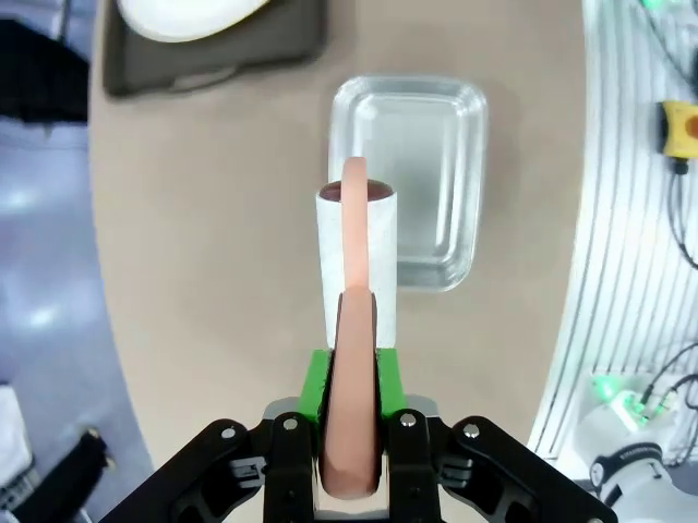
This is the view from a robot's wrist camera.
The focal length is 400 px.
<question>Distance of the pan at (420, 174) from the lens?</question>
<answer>Roughly 38 cm from the viewpoint.</answer>
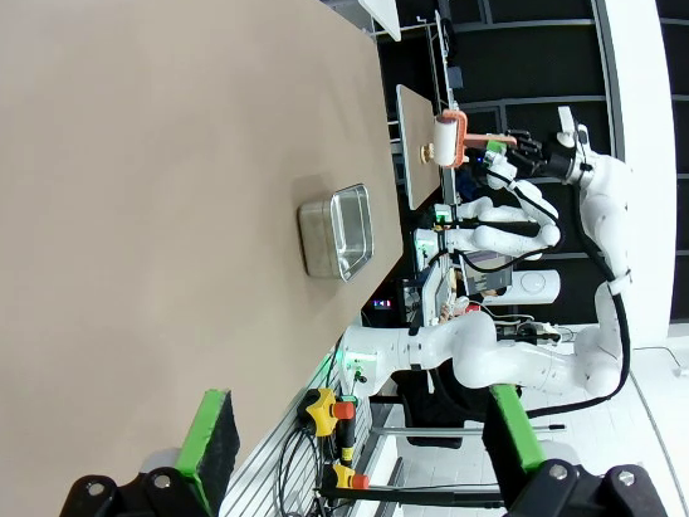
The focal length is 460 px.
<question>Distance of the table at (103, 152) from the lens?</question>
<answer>Roughly 30 cm from the viewpoint.</answer>
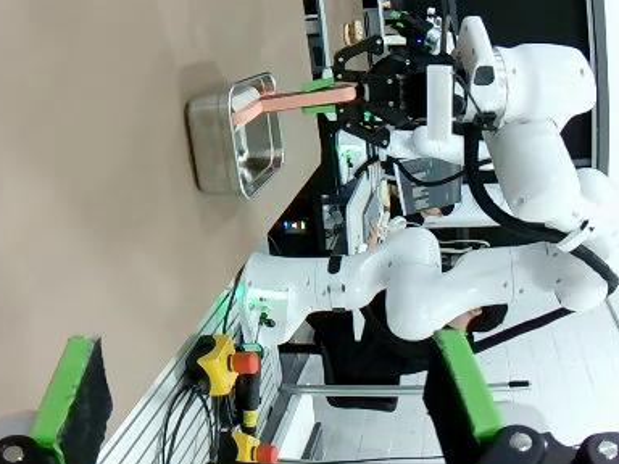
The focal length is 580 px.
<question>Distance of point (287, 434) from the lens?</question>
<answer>Roughly 134 cm from the viewpoint.</answer>
